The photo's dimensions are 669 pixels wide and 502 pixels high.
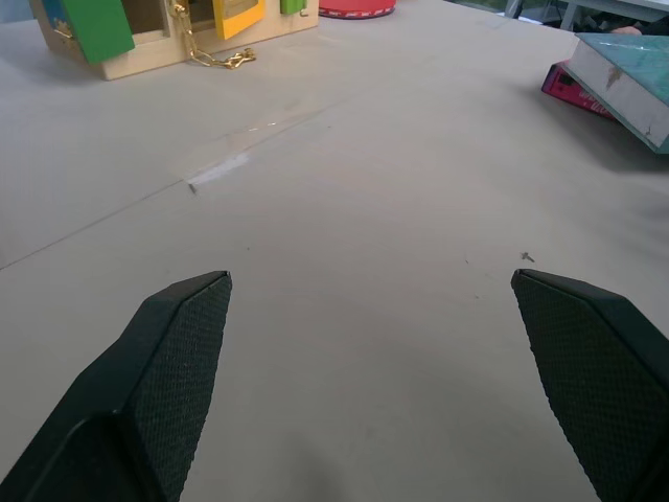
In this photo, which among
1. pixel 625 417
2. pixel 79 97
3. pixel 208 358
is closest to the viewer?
pixel 625 417

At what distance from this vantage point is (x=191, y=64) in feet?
1.308

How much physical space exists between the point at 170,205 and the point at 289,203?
0.223 ft

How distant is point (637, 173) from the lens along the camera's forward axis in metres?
0.315

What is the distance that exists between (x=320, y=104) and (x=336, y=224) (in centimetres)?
16.3

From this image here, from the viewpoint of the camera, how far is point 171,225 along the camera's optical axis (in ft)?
0.738

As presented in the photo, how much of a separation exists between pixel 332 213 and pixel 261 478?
0.493ft

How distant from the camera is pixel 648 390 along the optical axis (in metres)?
0.060

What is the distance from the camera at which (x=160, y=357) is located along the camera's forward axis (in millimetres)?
63

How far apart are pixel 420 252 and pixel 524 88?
30.8cm

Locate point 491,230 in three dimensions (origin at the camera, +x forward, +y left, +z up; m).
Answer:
(0.244, -0.093, 0.014)

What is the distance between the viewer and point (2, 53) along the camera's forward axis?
1.235ft

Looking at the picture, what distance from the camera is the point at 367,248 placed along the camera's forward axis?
0.734 feet

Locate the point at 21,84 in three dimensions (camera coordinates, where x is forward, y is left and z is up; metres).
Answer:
(0.337, 0.261, 0.141)

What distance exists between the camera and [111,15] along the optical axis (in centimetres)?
31.6

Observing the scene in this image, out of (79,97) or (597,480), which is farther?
(79,97)

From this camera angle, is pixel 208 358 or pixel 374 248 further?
pixel 374 248

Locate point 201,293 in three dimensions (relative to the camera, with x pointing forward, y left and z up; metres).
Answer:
(0.082, 0.027, -0.008)

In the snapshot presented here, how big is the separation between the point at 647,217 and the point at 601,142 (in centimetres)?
10.7

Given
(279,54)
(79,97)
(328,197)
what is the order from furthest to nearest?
1. (279,54)
2. (79,97)
3. (328,197)

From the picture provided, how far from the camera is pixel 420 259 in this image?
0.723 feet

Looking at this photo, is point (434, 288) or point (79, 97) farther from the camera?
point (79, 97)

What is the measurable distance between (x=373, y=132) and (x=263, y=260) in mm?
166
